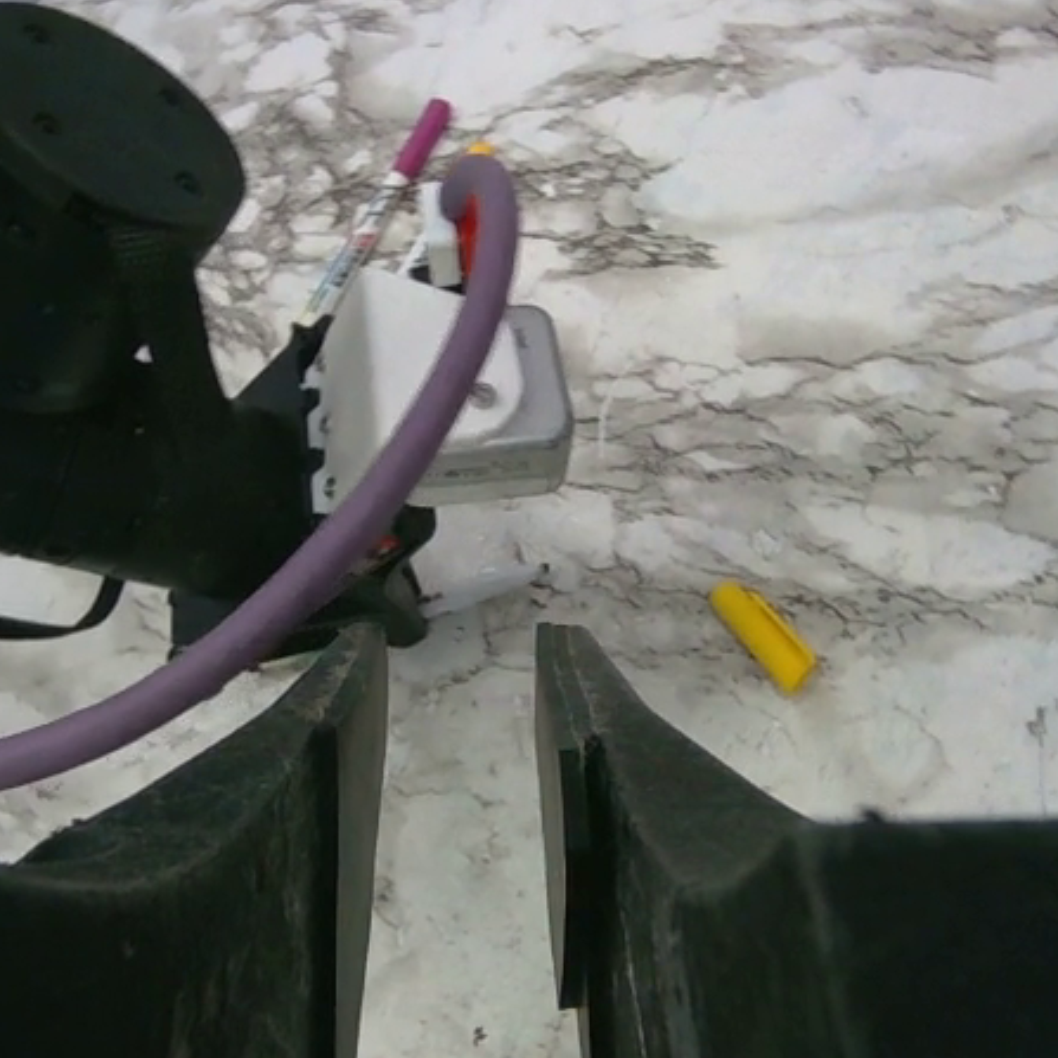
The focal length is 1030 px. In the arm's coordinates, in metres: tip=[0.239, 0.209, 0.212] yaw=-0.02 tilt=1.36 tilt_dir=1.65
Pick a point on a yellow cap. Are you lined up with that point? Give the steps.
Yellow cap: at (772, 642)
Going straight down, the gripper lands at: (748, 840)
Offset right in the picture ≈ 0.017 m
Offset up in the picture ≈ 0.057 m
Picture right, in the arm's axes = (cos(yaw), sin(yaw)) = (cos(-0.02), sin(-0.02)) = (1.000, -0.020)
Picture up, in the arm's axes = (-sin(yaw), cos(yaw)) = (0.020, 1.000)
Move = offset right * picture right + offset up * picture up = 0.017 * (1.000, -0.020) + 0.057 * (0.020, 1.000) = (0.018, 0.057) m
Goal = tip + move = (0.239, 0.209) + (0.018, 0.057) = (0.257, 0.266) m
Distance to move = sqrt(0.018^2 + 0.057^2) = 0.060 m
Lined up (within 0.02 m)? 0.060 >= 0.02, so no
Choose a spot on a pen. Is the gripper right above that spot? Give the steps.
Pen: at (417, 150)
Going straight down, the gripper lands at: (748, 840)
Offset right in the picture ≈ -0.112 m
Offset up in the picture ≈ 0.315 m
Picture right, in the arm's axes = (cos(yaw), sin(yaw)) = (cos(-0.02), sin(-0.02)) = (1.000, -0.020)
Picture up, in the arm's axes = (-sin(yaw), cos(yaw)) = (0.020, 1.000)
Move = offset right * picture right + offset up * picture up = -0.112 * (1.000, -0.020) + 0.315 * (0.020, 1.000) = (-0.106, 0.317) m
Goal = tip + move = (0.239, 0.209) + (-0.106, 0.317) = (0.133, 0.526) m
Distance to move = sqrt((-0.106)^2 + 0.317^2) = 0.334 m
Lined up (within 0.02 m)? 0.334 >= 0.02, so no
